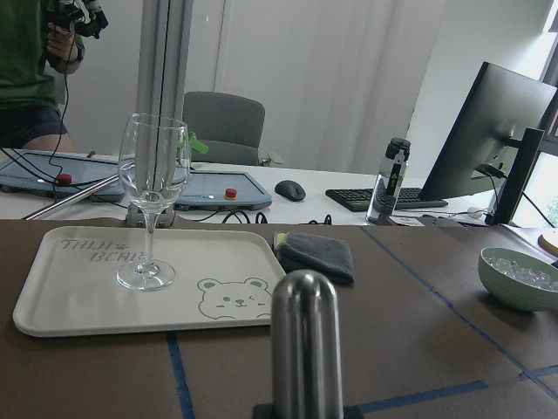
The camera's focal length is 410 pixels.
In camera coordinates, the surface at (30, 171) has a depth of 37.0 inches.
In camera coordinates, the surface at (545, 277) has a depth of 25.2 inches.
In camera coordinates, the surface at (256, 333) has a depth of 17.8 inches.
In camera coordinates, the surface at (331, 246) has a depth of 26.3 inches.
